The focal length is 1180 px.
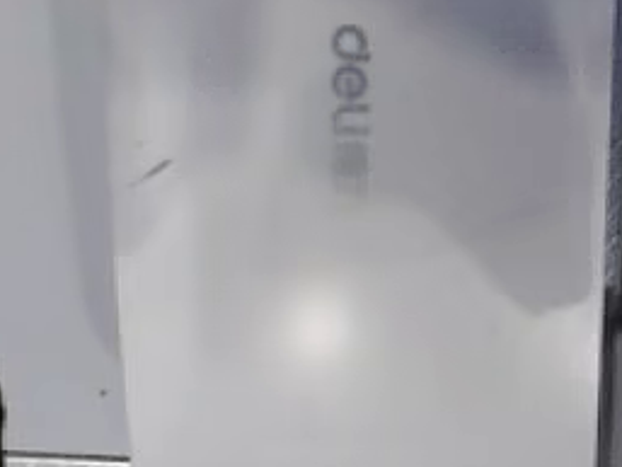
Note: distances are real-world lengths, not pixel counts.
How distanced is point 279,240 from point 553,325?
37 mm

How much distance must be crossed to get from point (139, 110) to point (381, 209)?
1.28 inches

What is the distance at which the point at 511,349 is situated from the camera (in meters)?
0.155

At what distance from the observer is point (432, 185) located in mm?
148

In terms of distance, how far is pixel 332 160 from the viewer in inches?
5.78

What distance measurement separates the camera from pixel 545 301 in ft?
0.501

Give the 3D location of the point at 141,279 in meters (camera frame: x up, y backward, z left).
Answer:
(-0.006, -0.153, 0.022)

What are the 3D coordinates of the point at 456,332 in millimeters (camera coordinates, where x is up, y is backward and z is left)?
(-13, -154, -19)

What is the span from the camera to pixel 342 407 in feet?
0.520

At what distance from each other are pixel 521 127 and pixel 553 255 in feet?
0.057

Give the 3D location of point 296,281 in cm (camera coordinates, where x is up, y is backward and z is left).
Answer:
(-0.6, -15.2, 0.2)

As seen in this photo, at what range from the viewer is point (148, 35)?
0.143 m

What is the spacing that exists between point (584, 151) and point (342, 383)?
44mm

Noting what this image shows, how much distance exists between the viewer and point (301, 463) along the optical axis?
0.162 metres

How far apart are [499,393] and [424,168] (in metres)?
0.033

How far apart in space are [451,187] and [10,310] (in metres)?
0.086

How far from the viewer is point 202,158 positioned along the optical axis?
0.148 metres

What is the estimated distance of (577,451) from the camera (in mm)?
162
